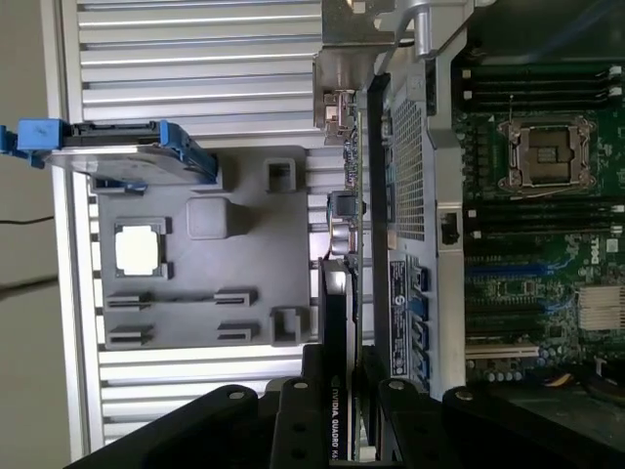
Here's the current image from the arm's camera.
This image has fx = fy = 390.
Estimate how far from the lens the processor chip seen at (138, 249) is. 38.5 cm
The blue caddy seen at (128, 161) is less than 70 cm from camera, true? yes
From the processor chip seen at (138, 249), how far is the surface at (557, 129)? 43.8 cm
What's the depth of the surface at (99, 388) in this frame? 41.3 cm
